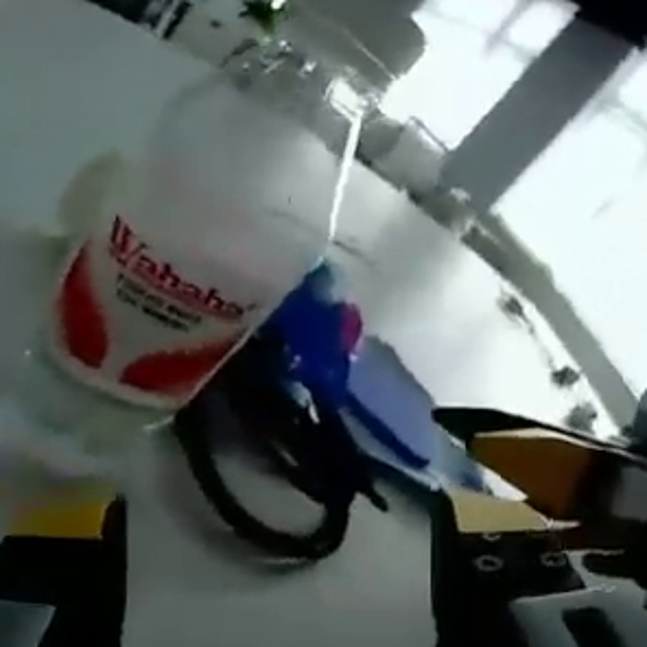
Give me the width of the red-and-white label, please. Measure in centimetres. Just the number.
4.6

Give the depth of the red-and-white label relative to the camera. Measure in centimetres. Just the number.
10.6

